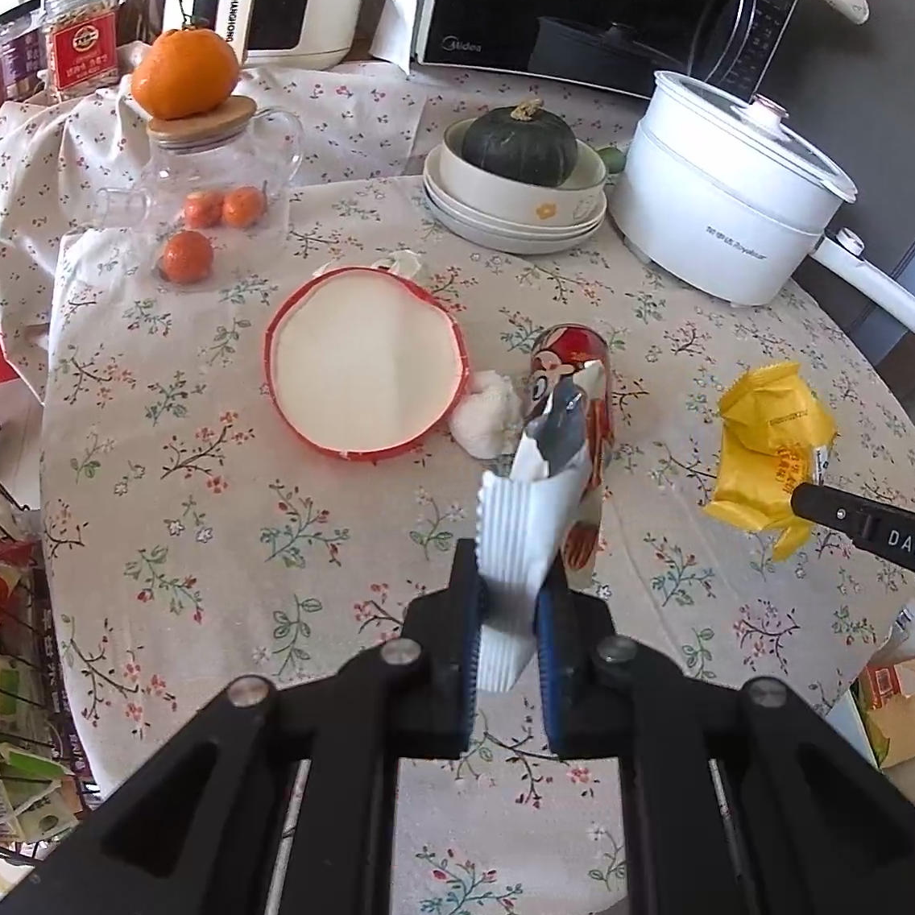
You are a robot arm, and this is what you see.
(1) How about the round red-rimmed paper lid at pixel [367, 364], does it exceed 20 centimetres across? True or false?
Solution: False.
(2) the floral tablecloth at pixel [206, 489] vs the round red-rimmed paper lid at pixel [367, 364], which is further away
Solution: round red-rimmed paper lid
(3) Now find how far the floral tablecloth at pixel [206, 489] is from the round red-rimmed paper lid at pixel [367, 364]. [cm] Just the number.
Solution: 11.7
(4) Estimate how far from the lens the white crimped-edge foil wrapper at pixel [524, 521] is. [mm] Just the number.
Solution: 99
